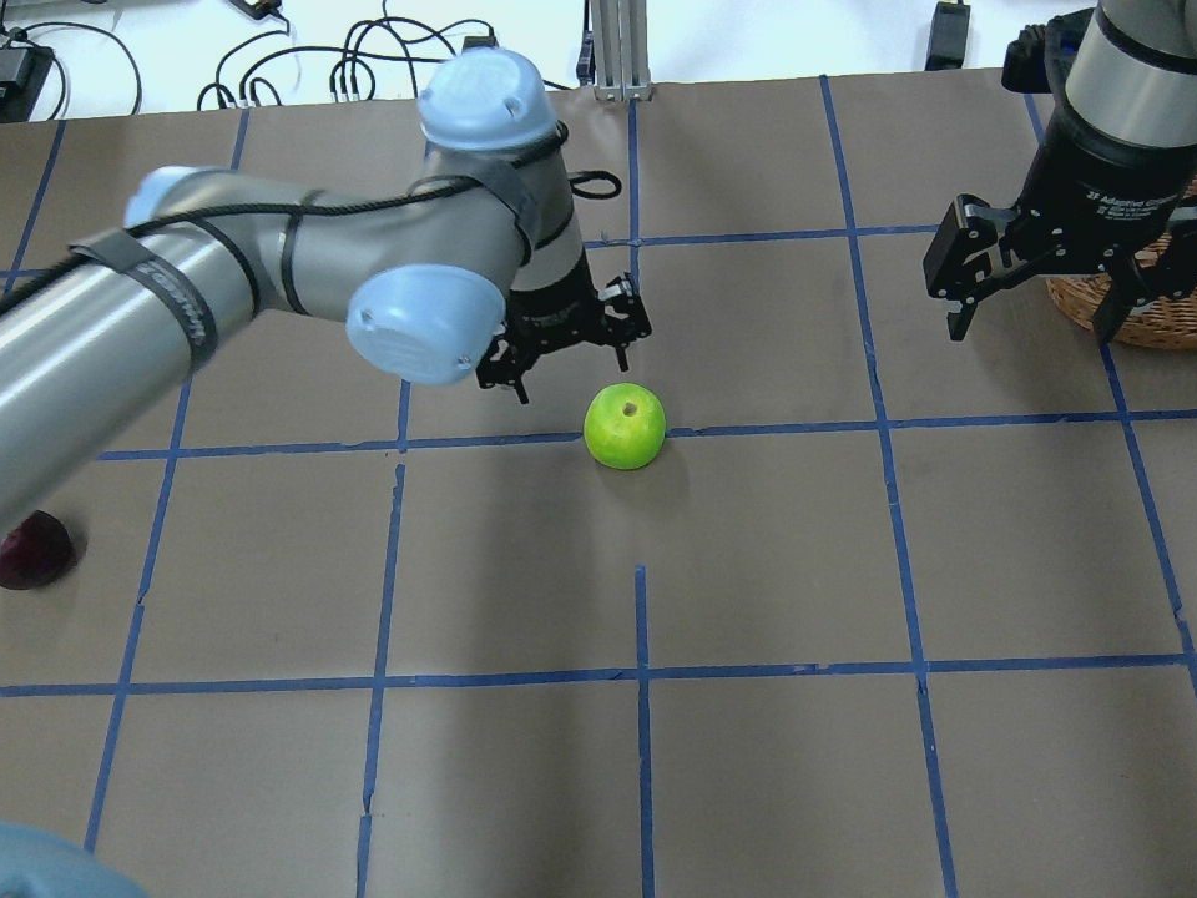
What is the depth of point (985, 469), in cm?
84.7
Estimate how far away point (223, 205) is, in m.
0.472
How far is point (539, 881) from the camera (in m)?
0.719
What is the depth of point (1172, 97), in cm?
38.0
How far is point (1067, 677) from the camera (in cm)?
76.6
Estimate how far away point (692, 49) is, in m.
1.216
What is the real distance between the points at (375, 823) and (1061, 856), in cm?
57.0
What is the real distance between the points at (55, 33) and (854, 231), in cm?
120.9
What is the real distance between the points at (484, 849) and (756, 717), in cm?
25.7
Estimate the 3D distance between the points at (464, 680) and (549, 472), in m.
0.215
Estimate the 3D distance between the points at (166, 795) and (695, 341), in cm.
65.5
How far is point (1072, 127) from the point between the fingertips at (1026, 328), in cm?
16.3
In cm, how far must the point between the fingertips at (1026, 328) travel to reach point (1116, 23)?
22.5
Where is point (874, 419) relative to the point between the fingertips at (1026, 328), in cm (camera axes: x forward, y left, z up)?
30.3, 1.0, -5.0
